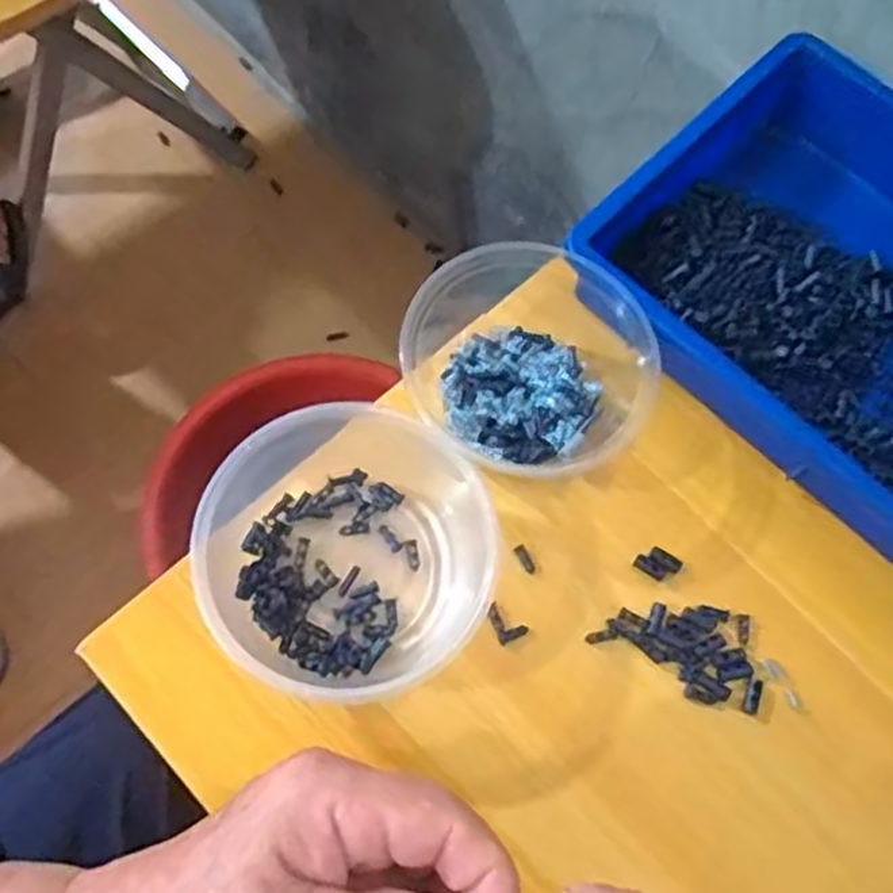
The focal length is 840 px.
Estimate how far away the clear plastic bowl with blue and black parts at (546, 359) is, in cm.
47.4
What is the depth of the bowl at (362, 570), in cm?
43.2
